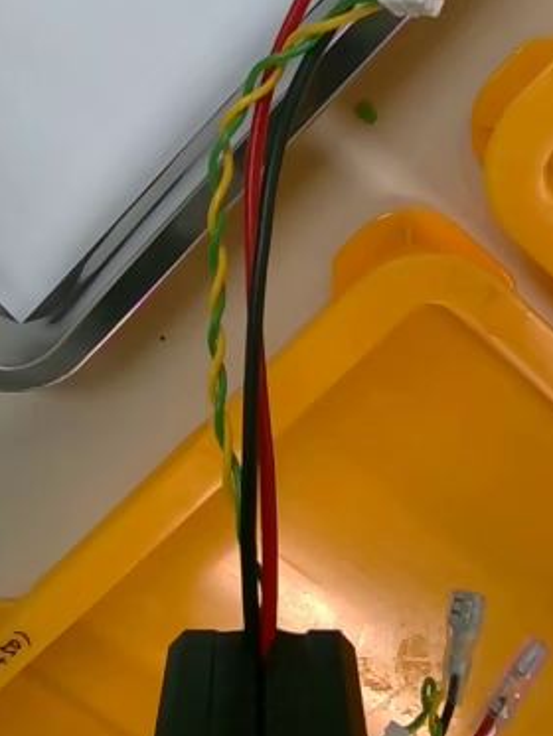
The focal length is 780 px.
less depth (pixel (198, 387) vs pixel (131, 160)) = pixel (131, 160)
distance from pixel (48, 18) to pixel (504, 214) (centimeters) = 15.5
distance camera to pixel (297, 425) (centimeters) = 30.3
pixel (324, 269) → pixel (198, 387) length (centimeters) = 6.9
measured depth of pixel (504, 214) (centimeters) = 19.2
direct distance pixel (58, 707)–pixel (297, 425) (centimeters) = 18.9
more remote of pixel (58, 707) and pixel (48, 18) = pixel (58, 707)
